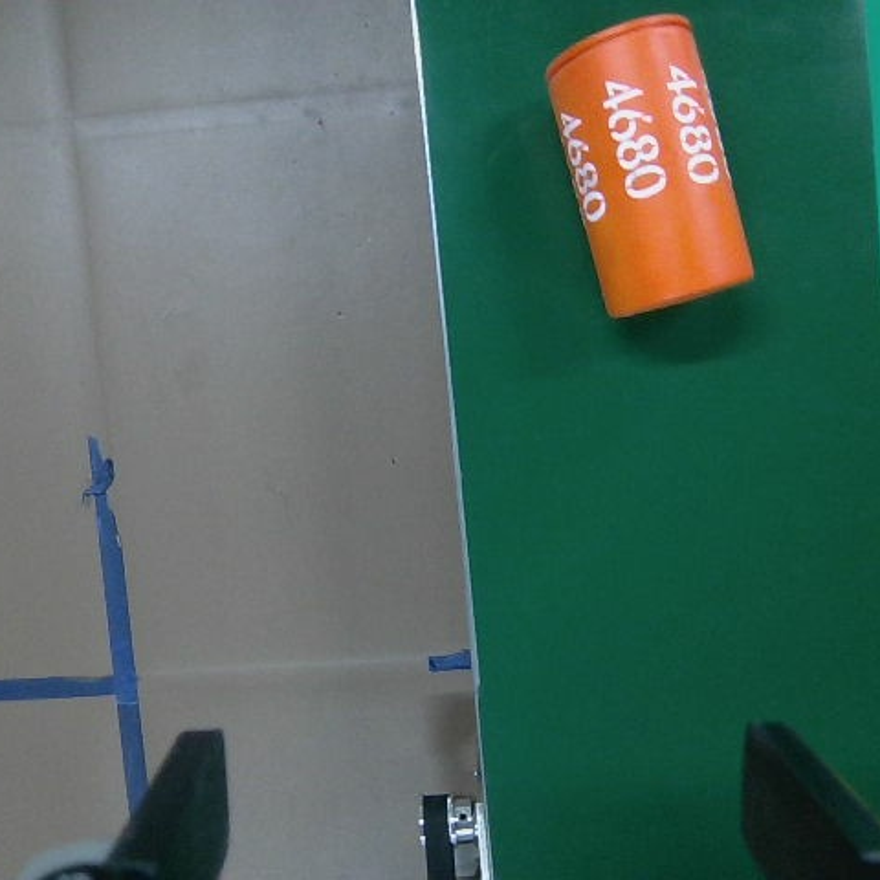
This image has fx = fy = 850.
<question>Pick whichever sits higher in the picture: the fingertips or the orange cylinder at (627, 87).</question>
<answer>The orange cylinder at (627, 87)</answer>
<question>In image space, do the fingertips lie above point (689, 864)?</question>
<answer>Yes</answer>
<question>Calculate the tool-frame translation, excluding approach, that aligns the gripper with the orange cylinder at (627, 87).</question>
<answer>Right by 50 mm; up by 155 mm</answer>
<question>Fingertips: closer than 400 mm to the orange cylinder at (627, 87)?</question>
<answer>Yes</answer>
